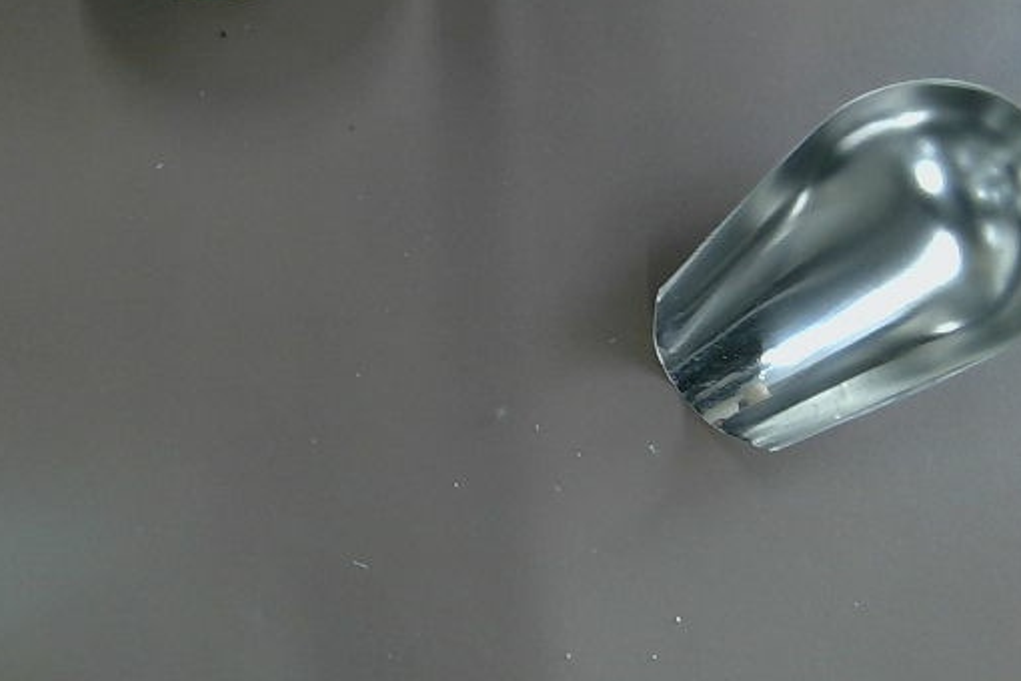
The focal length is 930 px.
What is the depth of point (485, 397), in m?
0.352
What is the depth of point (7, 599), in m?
0.357
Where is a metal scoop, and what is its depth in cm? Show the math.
Pixel: (873, 267)
Edge pixels: (872, 93), (992, 355)
Size in pixels = √((992 - 872)² + (355 - 93)²) = 288 px
True size ≈ 9.7 cm
Distance from the camera = focal length · true size / size in pixels = 930 · 9.7 / 288 = 31.3 cm
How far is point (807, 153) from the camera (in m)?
0.318
